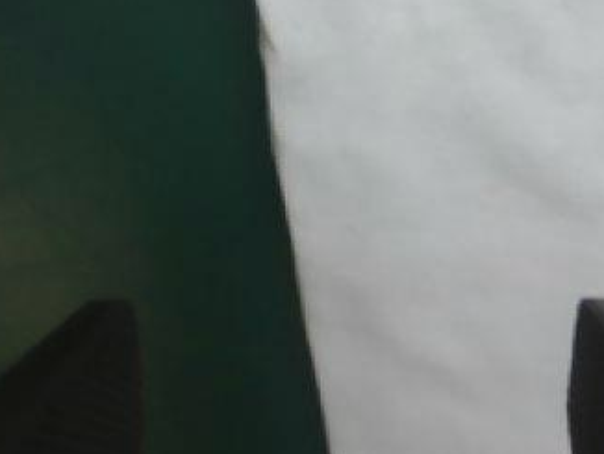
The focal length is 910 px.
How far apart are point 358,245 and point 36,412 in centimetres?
9.6

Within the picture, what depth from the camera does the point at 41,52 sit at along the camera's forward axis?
173mm

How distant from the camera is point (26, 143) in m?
0.177

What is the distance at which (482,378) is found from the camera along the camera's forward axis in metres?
0.186

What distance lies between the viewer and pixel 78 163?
178 mm

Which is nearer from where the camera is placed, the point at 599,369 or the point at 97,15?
the point at 599,369

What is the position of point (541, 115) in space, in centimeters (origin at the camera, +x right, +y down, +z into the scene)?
(4.6, -2.1, 17.1)

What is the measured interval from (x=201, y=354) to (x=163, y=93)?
53mm

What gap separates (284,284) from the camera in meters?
0.183

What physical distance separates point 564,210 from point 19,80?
107 millimetres

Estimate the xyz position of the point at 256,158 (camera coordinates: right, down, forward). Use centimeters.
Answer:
(-0.9, -1.3, 17.6)

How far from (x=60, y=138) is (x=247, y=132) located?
3.6 centimetres

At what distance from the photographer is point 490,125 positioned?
0.172 metres

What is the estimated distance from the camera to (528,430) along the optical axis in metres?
0.188

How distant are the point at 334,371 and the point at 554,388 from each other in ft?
0.144

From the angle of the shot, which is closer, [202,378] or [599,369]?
[599,369]

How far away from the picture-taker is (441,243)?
0.179m

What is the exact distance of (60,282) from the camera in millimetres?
185

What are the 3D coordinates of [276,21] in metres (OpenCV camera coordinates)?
(-0.005, -0.038, 0.169)

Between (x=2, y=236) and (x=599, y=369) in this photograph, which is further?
(x=2, y=236)
